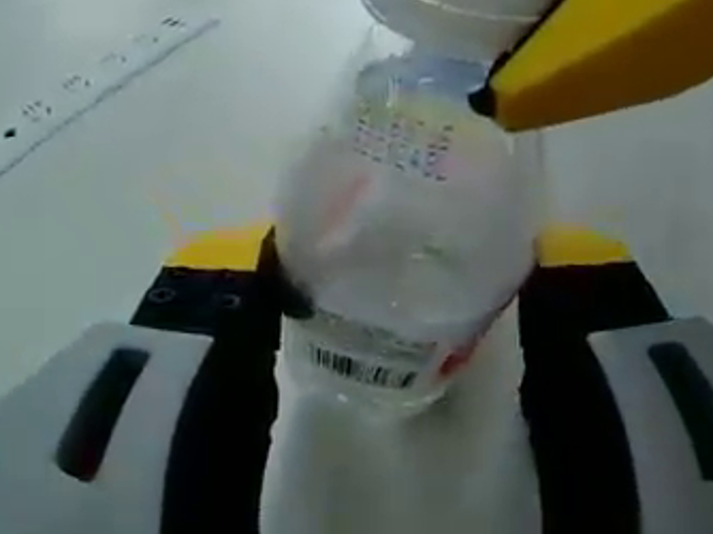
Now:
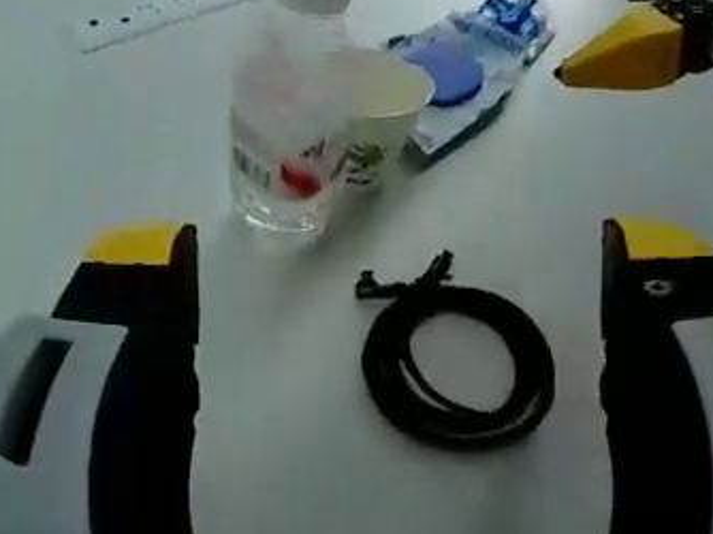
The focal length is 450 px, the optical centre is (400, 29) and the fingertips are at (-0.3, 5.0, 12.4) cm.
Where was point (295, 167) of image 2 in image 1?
[458, 347]
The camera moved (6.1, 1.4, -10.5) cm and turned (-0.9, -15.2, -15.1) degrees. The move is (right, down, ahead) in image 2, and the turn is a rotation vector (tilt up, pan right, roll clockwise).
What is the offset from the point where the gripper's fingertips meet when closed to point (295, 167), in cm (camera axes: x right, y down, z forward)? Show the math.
In image 1: (458, 347)
Lens distortion: too large to triangulate
Depth by eye ≈ 18.6 cm
Right of the camera ≈ -4.6 cm
Down from the camera ≈ 6.0 cm
From the fingertips = (right, down, depth) − fingertips = (-4.6, 6.0, 18.6) − (-0.3, 5.0, 12.4) = (-4.3, 1.0, 6.2) cm
Would the fingertips close on that exact spot? no
